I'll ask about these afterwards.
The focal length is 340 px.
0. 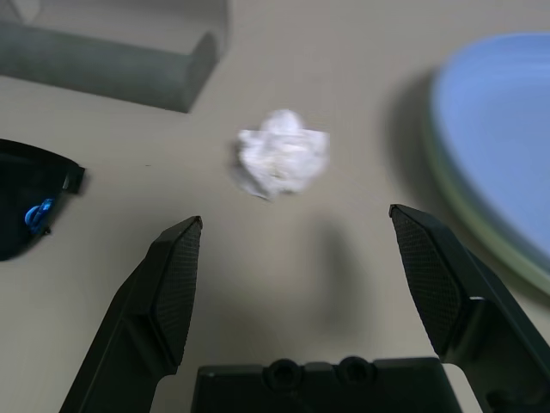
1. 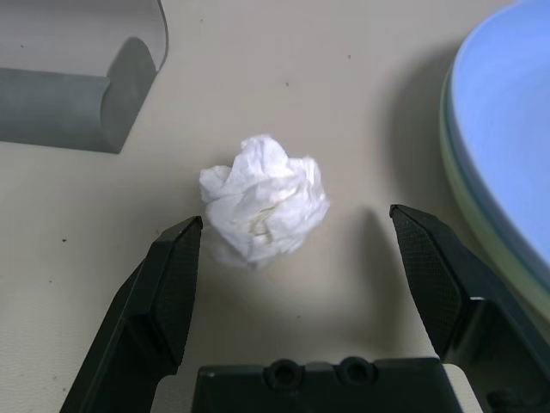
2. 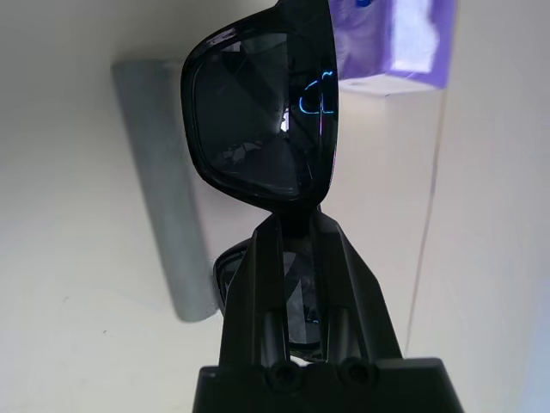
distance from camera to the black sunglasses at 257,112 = 11.6 cm
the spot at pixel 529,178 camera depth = 52.7 cm
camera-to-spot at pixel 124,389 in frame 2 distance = 19.9 cm
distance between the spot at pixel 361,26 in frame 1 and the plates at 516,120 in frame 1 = 10.4 cm
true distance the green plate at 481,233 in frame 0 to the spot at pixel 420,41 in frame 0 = 18.9 cm
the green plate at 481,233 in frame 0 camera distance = 15.6 cm
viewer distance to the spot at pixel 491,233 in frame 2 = 47.5 cm
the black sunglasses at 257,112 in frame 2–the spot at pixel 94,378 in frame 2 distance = 17.6 cm
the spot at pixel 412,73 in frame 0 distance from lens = 24.6 cm
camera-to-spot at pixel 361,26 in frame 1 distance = 20.4 cm
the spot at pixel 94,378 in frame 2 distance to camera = 18.8 cm
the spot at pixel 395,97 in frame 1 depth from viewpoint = 17.2 cm
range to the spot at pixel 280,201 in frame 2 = 12.0 cm
